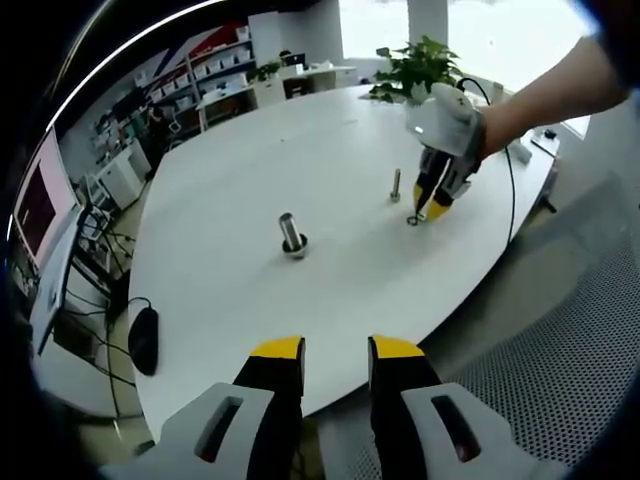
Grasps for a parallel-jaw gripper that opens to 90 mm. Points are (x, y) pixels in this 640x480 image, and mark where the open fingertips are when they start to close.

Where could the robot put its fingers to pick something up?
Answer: [[277, 241], [306, 230]]

